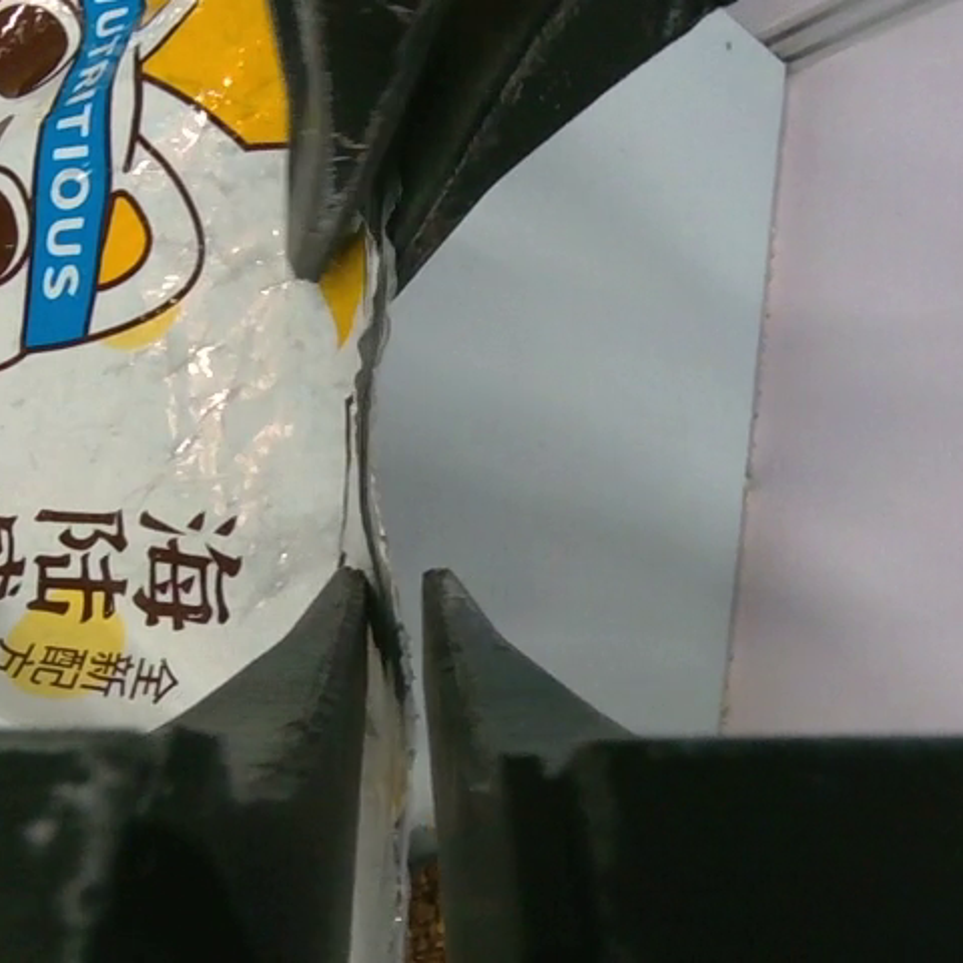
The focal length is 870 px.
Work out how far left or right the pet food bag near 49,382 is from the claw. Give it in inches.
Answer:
2.9 in to the left
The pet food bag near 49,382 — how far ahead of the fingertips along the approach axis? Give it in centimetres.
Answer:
5.2 cm
